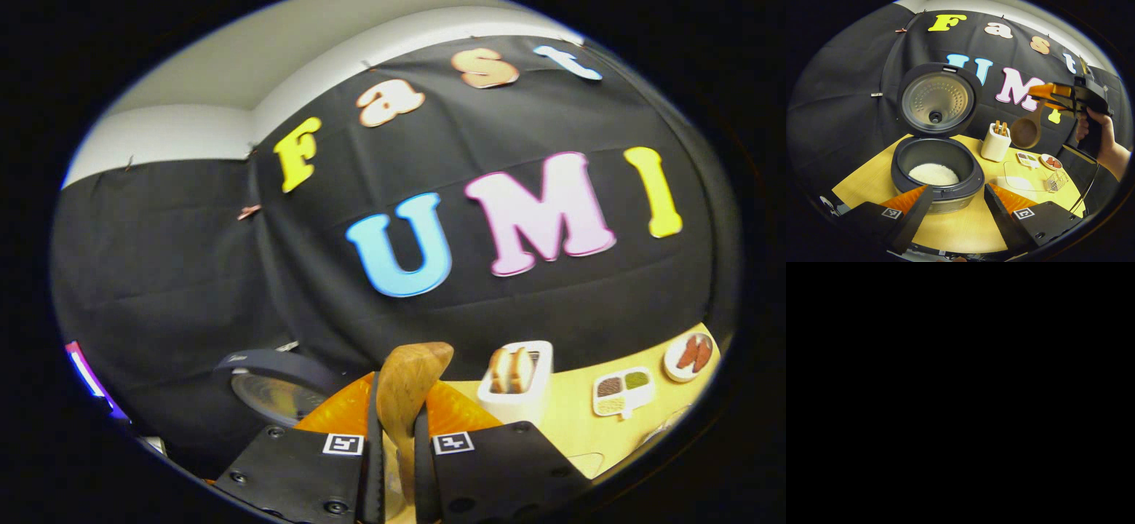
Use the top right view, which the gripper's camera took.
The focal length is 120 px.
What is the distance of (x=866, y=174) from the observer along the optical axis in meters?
0.29

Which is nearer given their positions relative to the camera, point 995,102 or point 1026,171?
point 1026,171

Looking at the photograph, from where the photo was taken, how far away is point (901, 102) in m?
0.27

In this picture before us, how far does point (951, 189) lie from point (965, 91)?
27.5 cm

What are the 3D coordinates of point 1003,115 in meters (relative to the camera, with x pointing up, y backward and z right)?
(0.129, -0.801, 0.318)

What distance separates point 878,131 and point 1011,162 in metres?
1.02

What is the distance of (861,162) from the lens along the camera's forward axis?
65.1cm

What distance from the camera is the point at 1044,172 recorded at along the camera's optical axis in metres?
0.55

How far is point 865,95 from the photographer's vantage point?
57.3cm

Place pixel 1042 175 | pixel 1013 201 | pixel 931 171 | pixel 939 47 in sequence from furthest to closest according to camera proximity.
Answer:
pixel 939 47, pixel 1042 175, pixel 931 171, pixel 1013 201

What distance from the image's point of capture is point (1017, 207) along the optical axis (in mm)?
74

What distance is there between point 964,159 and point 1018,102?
682mm

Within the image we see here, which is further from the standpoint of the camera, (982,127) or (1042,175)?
(982,127)

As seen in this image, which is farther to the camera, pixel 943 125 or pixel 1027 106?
pixel 1027 106

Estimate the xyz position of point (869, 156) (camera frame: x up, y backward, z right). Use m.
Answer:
(-0.240, -0.748, -0.770)

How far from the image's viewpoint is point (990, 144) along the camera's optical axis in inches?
22.04

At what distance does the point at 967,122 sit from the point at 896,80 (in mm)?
737

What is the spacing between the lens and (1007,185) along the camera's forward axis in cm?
37.7

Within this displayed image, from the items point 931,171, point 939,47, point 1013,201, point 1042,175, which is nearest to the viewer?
point 1013,201

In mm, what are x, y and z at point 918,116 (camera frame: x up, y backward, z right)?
(49, -328, -126)

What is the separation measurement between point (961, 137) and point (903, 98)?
0.56m

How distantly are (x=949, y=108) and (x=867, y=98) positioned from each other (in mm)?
709

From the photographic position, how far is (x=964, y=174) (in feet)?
1.07
